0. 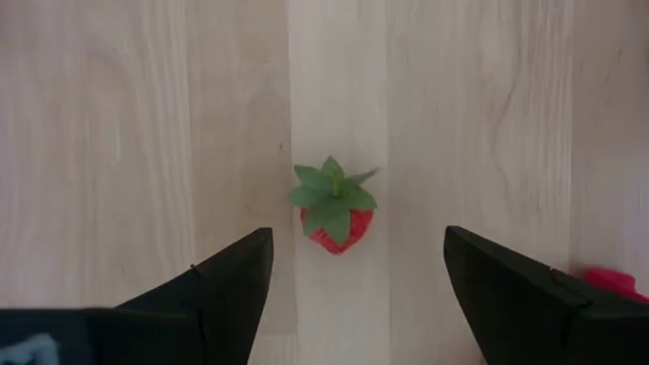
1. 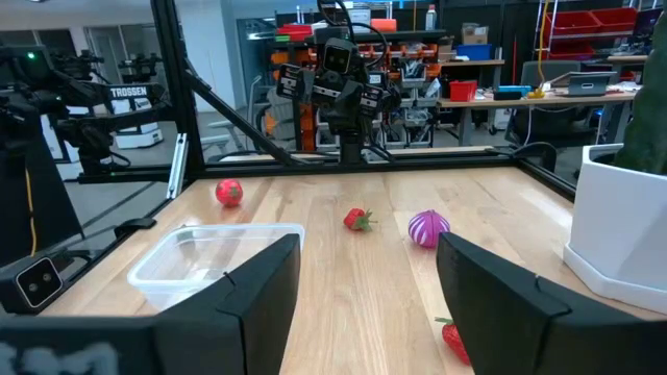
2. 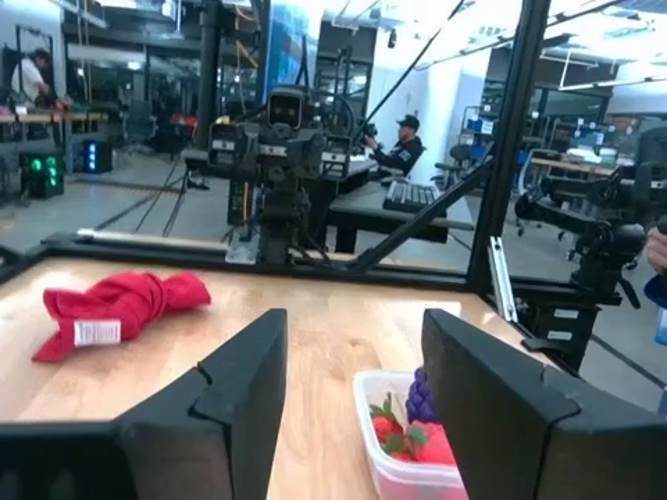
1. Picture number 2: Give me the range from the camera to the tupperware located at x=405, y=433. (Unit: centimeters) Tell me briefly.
Around 34.6cm.
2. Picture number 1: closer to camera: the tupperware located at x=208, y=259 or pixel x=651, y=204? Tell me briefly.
Pixel x=651, y=204, by the look of it.
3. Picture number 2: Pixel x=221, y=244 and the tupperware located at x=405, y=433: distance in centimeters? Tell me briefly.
Roughly 63.4cm.
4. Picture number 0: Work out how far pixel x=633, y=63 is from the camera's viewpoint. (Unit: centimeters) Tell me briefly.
Around 16.3cm.
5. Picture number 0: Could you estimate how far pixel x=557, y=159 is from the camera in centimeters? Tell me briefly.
The camera is 16.5cm from pixel x=557, y=159.
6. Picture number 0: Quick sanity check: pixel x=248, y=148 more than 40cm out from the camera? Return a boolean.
False
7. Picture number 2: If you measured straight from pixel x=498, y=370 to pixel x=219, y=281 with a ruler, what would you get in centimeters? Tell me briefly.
Looks like 68.7cm.
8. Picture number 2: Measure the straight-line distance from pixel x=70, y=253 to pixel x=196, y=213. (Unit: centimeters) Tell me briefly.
About 326.4cm.
